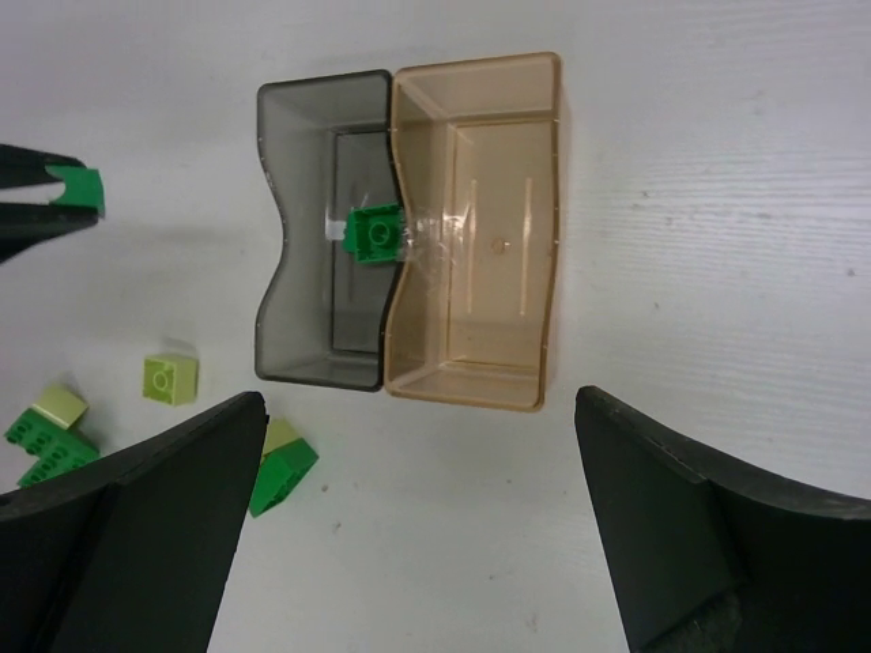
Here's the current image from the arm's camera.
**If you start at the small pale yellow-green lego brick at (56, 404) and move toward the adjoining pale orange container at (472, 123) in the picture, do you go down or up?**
up

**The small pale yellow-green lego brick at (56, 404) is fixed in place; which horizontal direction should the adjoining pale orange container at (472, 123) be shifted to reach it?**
left

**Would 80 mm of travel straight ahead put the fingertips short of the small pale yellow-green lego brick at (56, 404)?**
yes

